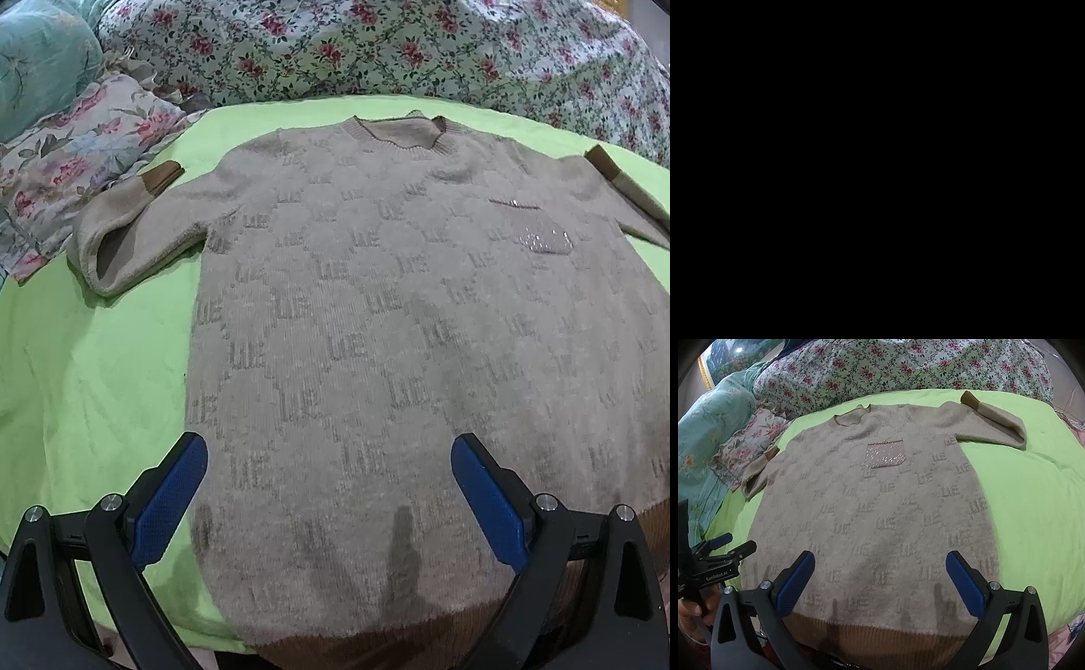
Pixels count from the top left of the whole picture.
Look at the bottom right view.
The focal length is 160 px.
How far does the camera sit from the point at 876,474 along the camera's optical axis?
0.282m

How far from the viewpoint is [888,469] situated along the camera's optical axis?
0.281 metres

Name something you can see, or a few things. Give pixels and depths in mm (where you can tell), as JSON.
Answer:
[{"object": "hem", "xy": [882, 634], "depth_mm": 132}, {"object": "green sheet", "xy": [1034, 504]}, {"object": "sparkly chest pocket", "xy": [885, 457], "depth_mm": 302}]

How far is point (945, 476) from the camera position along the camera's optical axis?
222 mm

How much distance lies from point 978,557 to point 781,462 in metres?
0.539

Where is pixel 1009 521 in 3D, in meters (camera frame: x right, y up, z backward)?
(0.164, -0.018, -0.149)

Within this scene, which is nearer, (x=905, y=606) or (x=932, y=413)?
(x=905, y=606)

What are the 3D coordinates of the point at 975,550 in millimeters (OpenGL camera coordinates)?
(101, -46, -139)

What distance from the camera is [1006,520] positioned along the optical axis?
5.92 inches

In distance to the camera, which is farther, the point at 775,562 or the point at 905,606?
the point at 775,562

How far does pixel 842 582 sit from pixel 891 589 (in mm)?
61

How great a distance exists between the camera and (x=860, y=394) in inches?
19.82

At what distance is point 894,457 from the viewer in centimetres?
29.5

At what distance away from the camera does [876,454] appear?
1.026 feet

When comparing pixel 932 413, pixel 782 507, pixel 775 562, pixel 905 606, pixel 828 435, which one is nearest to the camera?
pixel 905 606

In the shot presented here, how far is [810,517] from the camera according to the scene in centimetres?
25.3

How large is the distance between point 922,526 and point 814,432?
0.445m

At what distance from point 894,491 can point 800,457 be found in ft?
1.010
